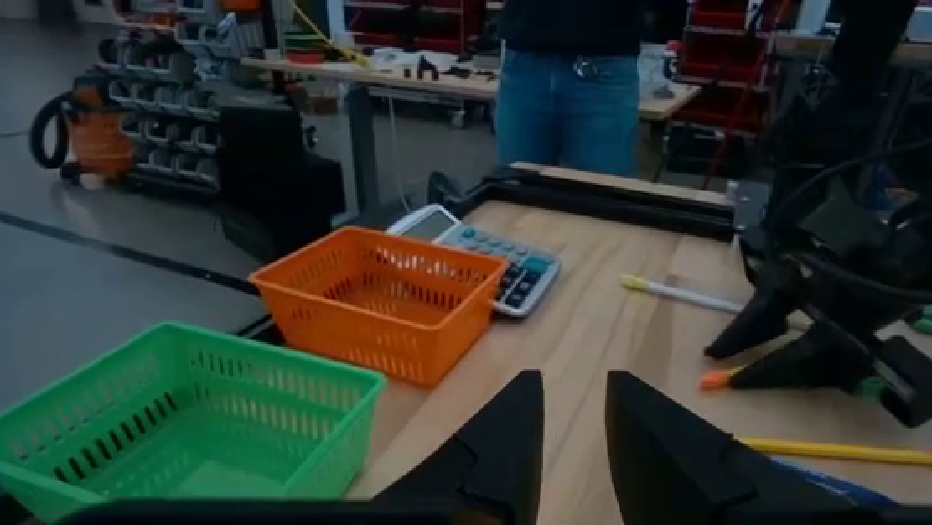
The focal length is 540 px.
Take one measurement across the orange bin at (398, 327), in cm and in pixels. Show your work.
Physical size ≈ 16.6 cm
Opposite edges: (256, 271), (486, 329)
Apparent size = √((486 - 256)² + (329 - 271)²) = 237 px
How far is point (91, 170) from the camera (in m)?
3.02
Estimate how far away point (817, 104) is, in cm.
50.8
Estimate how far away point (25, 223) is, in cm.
255.0
